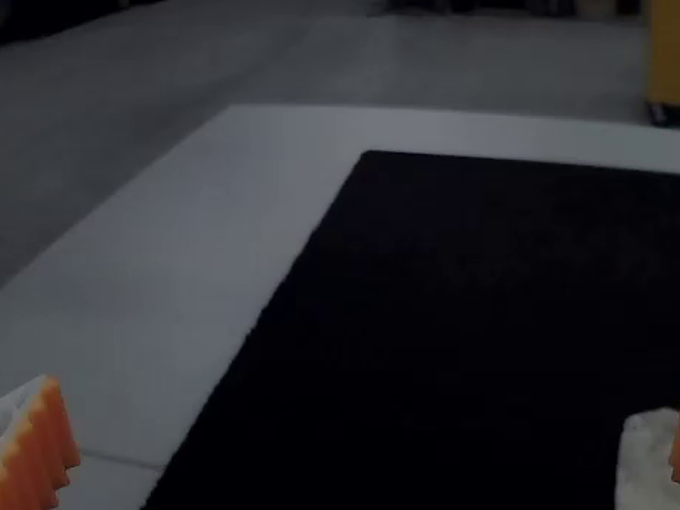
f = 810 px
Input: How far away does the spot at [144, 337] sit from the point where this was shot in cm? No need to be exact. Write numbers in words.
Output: fifty-seven centimetres
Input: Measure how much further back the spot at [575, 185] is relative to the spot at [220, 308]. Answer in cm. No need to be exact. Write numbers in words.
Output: twenty-one centimetres
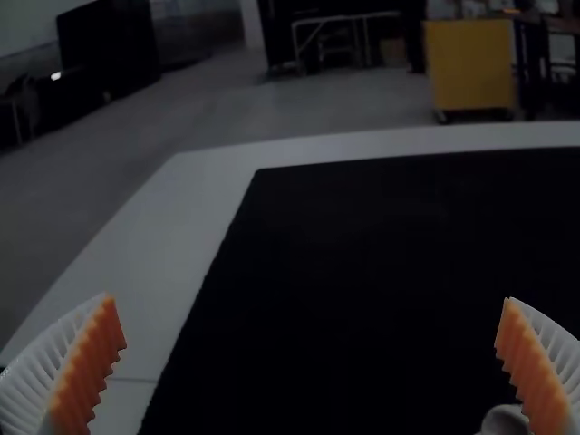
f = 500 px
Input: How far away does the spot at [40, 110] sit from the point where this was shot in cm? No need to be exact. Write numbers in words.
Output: five hundred thirty-one centimetres
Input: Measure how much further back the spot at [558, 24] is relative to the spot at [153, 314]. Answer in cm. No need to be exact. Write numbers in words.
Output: two hundred forty centimetres
